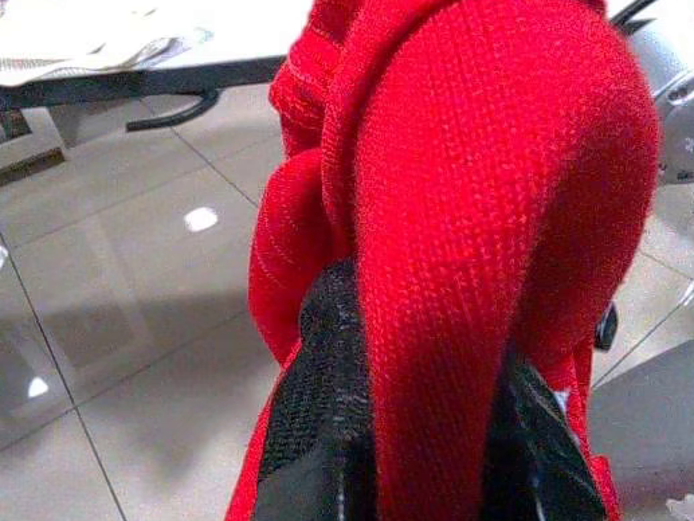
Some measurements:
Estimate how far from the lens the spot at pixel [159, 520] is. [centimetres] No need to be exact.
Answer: Approximately 82 centimetres.
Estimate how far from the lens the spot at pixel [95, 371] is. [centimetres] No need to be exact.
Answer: Approximately 98 centimetres.
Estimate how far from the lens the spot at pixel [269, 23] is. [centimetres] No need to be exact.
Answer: Approximately 39 centimetres.
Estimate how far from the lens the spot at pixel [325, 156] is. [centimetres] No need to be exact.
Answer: Approximately 8 centimetres.
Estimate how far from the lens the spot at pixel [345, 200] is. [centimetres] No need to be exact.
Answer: Approximately 8 centimetres.
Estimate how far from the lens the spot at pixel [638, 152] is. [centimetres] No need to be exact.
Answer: Approximately 6 centimetres.
